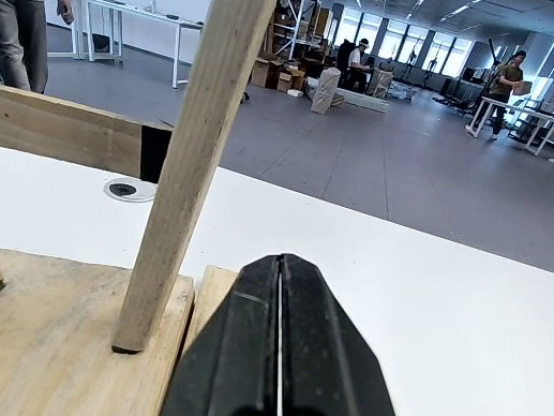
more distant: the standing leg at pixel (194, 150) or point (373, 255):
point (373, 255)
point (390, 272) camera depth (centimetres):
34
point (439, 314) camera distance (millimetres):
292
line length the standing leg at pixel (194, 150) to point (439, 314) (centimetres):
27
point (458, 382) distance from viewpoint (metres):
0.23
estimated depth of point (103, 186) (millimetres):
363
